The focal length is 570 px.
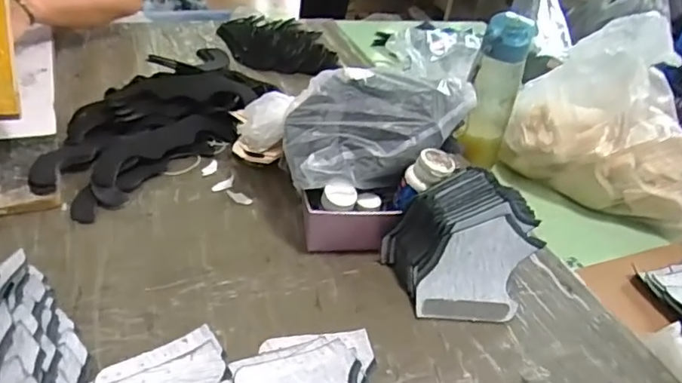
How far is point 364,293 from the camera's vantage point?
59.3cm

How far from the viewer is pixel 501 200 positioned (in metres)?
0.57

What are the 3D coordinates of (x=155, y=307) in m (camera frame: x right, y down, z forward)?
(-0.180, 0.112, 0.549)

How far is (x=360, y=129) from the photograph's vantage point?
2.028 ft

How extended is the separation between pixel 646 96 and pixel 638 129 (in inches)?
3.98

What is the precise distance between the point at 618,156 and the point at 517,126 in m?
0.14

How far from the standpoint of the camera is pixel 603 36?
817 millimetres

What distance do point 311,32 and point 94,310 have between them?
0.73 meters

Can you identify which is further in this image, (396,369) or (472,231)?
(472,231)

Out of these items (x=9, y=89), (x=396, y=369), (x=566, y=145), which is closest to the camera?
(x=396, y=369)

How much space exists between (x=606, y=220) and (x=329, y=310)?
1.572 feet

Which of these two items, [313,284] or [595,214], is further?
[595,214]

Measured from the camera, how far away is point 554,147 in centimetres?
80.2

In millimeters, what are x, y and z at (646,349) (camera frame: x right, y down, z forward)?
(303, 157, 563)

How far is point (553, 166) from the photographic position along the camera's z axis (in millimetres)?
820

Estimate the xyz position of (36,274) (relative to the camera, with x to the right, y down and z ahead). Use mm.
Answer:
(-290, 79, 539)

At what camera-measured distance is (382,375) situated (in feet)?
1.68

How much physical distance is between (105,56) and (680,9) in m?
1.55

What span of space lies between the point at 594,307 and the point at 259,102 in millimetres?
434

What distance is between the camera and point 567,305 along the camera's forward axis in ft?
1.96

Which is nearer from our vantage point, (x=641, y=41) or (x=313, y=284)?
(x=313, y=284)

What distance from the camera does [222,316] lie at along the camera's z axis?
0.55m

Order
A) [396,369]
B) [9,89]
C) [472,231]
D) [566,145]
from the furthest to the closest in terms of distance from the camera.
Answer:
[566,145] > [9,89] > [472,231] > [396,369]
